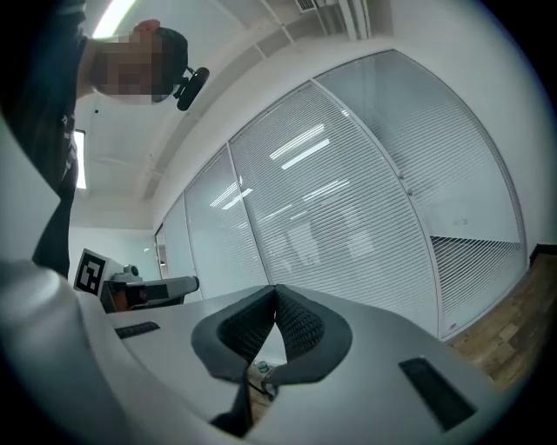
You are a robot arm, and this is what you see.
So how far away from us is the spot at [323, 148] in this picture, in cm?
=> 90.4 cm or so.
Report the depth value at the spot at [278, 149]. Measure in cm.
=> 110.5 cm.
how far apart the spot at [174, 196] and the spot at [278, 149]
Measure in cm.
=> Just about 227.4 cm.
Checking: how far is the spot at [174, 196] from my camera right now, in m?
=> The depth is 2.151 m.
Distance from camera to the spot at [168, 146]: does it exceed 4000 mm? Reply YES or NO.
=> NO.
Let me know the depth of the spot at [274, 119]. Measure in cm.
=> It's about 115.3 cm away.
